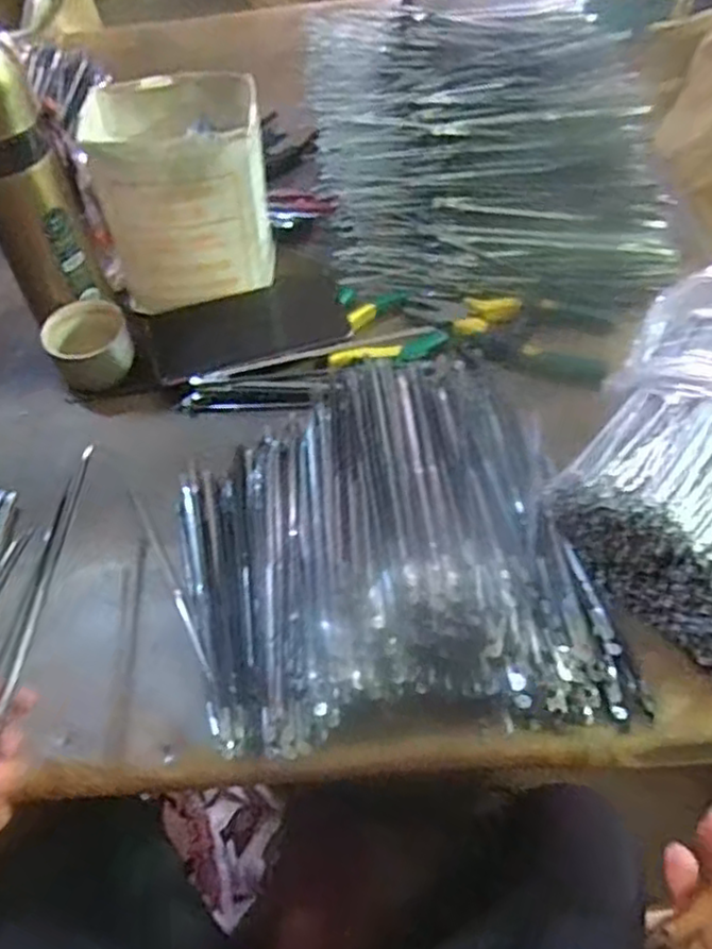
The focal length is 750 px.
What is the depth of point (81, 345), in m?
0.57
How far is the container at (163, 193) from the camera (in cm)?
58.3
